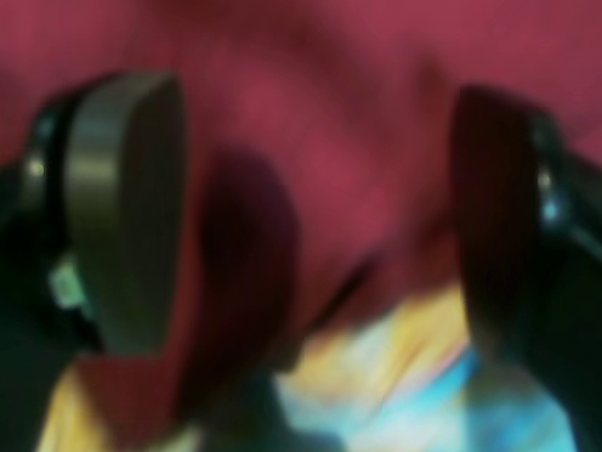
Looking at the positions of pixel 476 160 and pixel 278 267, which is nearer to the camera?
pixel 476 160

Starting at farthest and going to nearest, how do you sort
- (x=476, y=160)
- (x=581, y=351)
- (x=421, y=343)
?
1. (x=421, y=343)
2. (x=476, y=160)
3. (x=581, y=351)

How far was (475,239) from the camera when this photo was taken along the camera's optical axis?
10.1cm

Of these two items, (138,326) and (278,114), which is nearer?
(138,326)

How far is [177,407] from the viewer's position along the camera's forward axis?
159 mm

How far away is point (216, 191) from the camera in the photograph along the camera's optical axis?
0.16 metres

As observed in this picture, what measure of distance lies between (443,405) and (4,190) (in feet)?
0.33

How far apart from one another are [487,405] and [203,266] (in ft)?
0.23

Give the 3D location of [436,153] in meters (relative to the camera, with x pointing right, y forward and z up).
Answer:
(0.031, 0.149, 0.017)

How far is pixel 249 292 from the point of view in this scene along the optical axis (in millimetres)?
156

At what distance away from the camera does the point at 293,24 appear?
0.15m

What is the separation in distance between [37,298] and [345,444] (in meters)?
0.09

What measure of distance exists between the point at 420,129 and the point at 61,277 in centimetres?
9.0

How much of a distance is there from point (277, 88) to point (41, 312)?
8.4 cm

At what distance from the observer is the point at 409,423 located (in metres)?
0.15

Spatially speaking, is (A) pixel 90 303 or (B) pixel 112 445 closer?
(A) pixel 90 303

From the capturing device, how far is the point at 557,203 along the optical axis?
0.08 m

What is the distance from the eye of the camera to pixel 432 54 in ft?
0.50

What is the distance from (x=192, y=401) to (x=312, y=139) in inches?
2.62

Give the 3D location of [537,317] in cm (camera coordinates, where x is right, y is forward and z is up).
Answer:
(3.0, 8.7, -1.2)

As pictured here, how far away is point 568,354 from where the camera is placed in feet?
0.27

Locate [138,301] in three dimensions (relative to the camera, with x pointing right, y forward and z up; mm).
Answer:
(-22, 91, -10)

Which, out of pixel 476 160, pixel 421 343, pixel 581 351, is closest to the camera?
pixel 581 351
